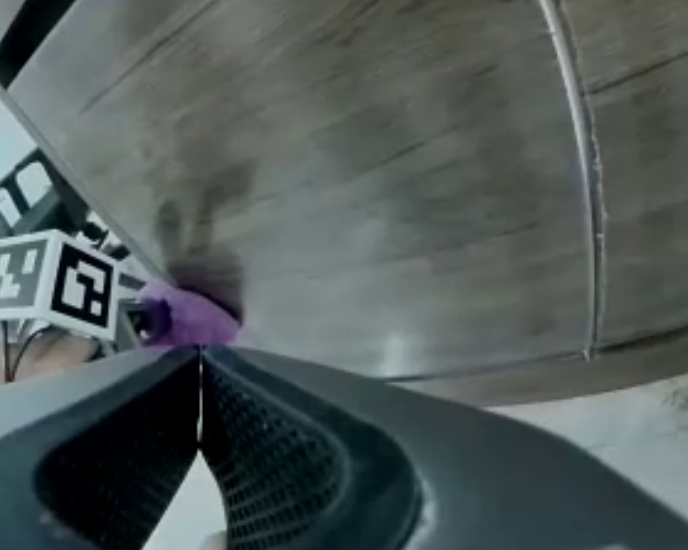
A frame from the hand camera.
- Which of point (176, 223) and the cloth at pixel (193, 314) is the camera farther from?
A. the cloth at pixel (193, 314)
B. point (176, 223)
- A
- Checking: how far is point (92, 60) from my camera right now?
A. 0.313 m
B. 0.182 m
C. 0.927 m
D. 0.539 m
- B
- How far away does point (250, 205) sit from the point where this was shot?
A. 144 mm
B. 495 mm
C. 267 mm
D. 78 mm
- C
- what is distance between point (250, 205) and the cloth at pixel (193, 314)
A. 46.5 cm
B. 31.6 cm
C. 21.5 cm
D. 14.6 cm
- D
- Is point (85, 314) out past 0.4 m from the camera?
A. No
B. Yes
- A
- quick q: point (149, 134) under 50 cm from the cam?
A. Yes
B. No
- A
